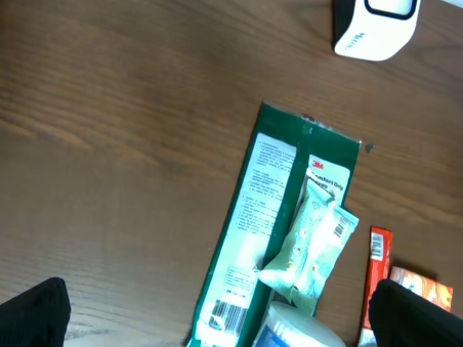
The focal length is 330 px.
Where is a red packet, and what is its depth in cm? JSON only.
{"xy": [381, 234], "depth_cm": 42.6}
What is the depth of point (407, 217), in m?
0.442
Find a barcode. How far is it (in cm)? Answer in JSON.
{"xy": [228, 313], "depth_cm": 36.2}
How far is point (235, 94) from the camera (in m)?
0.413
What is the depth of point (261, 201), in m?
0.386
